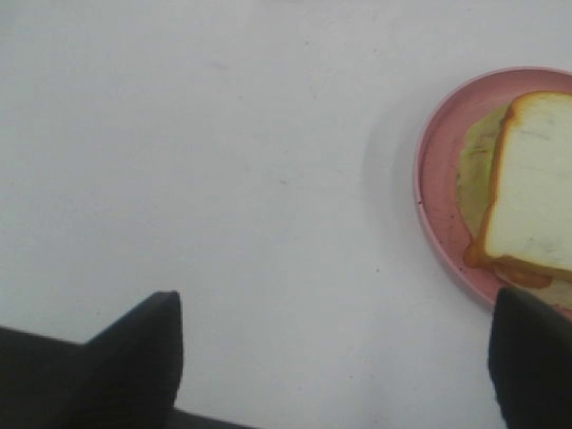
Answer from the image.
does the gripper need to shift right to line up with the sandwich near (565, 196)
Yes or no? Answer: yes
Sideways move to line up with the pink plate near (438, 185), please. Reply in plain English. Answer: Estimate: 0.080 m to the right.
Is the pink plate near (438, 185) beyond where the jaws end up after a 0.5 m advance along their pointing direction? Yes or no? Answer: no
